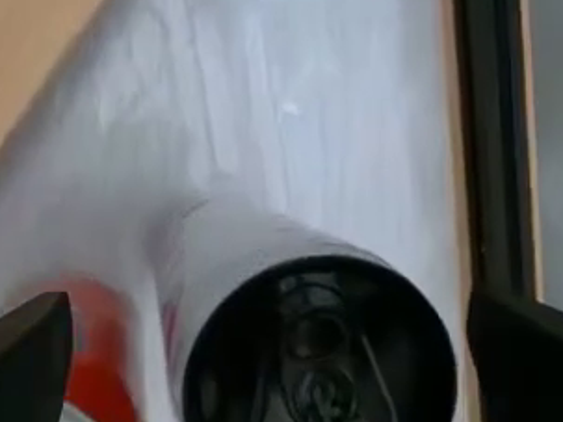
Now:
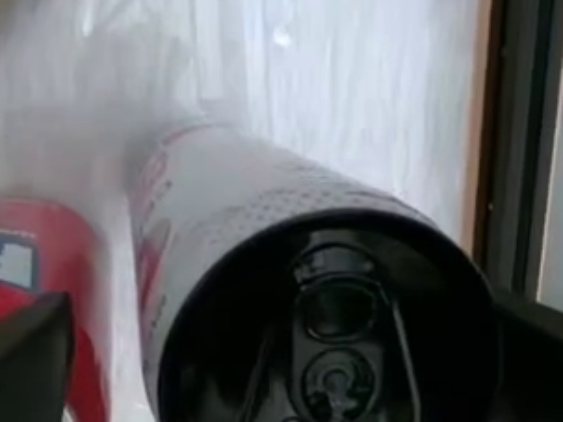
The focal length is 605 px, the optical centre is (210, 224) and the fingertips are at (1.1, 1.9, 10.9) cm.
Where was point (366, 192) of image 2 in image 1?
[330, 242]
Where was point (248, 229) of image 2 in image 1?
[239, 279]
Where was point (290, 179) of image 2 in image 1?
[274, 236]
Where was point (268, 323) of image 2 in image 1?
[263, 351]
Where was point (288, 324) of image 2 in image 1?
[278, 351]
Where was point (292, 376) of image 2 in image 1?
[286, 392]
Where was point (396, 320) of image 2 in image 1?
[364, 342]
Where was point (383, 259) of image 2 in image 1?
[348, 293]
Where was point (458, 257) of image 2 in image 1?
[408, 287]
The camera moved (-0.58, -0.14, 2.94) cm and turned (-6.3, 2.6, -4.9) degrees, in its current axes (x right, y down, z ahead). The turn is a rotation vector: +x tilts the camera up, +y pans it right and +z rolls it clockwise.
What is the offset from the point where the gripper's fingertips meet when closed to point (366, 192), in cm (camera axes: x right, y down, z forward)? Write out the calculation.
Same point in image 1: (330, 242)
Lens distortion: small
Without the rotation = (330, 242) rotated by (6.3, -2.6, 4.9) degrees = (303, 185)
Parallax in x = 303 − 366 = -63 px
Pixels from centre = 303 − 210 = 93 px
Depth = (focal length × move right − pixels from centre × move ahead) / parallax = (605 × (-0.58) − 93 × 2.94) / (-63) = (-350.9 − 273.42) / (-63) = -624.32 / (-63) = 9.9 cm
Right of the camera = (x − centre x) × depth / focal length = (366 − 210) × 9.9 / 605 = 2.6 cm
Down from the camera = (y − centre y) × depth / focal length = (192 − 224) × 9.9 / 605 = -0.5 cm
Offset = (right, down, depth) − fingertips = (2.6, -0.5, 9.9) − (1.1, 1.9, 10.9) = (1.5, -2.4, -1.0) cm
Between the fingers? no
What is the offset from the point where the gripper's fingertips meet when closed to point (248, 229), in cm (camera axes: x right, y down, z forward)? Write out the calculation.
Same point in image 1: (239, 279)
Lens distortion: small
Without the rotation = (239, 279) rotated by (6.3, -2.6, 4.9) degrees = (210, 213)
Parallax in x = 210 − 248 = -38 px
Pixels from centre = 210 − 210 = 0 px
Depth = (focal length × move right − pixels from centre × move ahead) / parallax = (605 × (-0.58) − 0 × 2.94) / (-38) = (-350.9 − 0) / (-38) = -350.9 / (-38) = 9.2 cm
Right of the camera = (x − centre x) × depth / focal length = (248 − 210) × 9.2 / 605 = 0.6 cm
Down from the camera = (y − centre y) × depth / focal length = (229 − 224) × 9.2 / 605 = 0.1 cm
Offset = (right, down, depth) − fingertips = (0.6, 0.1, 9.2) − (1.1, 1.9, 10.9) = (-0.5, -1.8, -1.7) cm
Between the fingers? no
